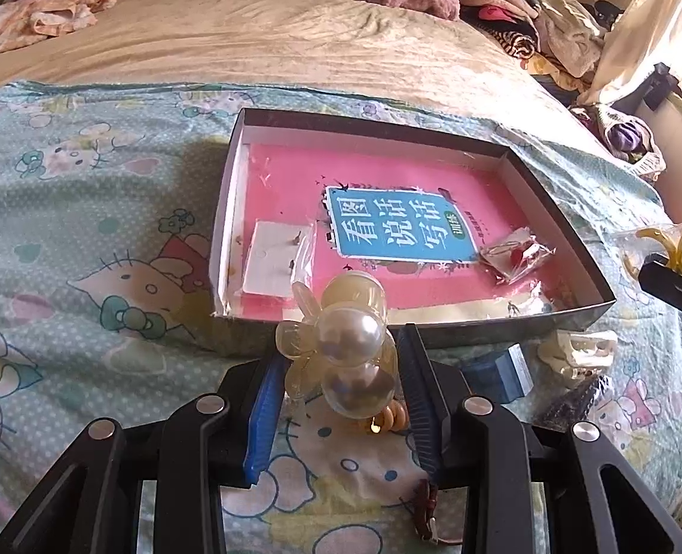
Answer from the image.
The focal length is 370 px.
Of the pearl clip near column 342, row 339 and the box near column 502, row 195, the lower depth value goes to the pearl clip.
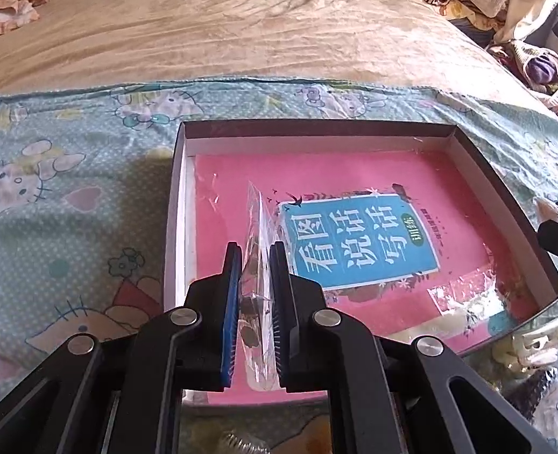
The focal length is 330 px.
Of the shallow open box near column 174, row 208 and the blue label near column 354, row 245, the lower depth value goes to the shallow open box.
